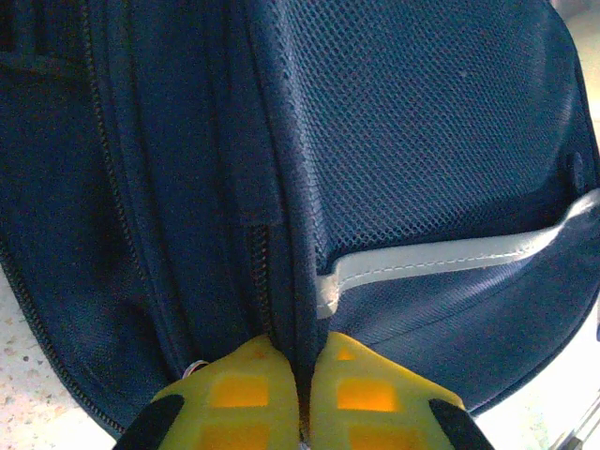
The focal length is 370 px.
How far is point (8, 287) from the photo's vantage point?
5.58 inches

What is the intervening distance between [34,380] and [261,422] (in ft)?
0.47

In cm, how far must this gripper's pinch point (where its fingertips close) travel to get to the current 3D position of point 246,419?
3.6

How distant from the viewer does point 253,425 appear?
2.28 inches

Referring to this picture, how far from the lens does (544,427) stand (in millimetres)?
458

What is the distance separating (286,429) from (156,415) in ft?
0.07

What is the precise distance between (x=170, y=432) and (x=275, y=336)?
0.04 metres

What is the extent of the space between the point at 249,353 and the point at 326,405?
0.03 metres

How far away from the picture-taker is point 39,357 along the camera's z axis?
0.15 metres

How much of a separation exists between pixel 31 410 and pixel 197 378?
0.13 meters

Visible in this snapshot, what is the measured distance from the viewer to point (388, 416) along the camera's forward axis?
58 mm

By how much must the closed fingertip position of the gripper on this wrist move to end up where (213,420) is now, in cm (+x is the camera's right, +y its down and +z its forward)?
(-1.5, -0.3, -3.5)

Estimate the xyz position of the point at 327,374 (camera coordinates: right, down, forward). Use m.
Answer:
(0.005, 0.029, 0.071)

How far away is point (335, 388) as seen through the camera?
0.07 meters

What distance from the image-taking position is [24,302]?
0.453 ft

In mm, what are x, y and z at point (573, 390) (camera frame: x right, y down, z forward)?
(383, 233, 506)

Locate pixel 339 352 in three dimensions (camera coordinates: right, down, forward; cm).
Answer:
(0.9, 2.8, 8.1)

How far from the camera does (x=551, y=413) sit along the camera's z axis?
0.47 metres

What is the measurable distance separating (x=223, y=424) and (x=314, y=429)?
1.5cm

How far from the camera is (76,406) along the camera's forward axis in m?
0.16
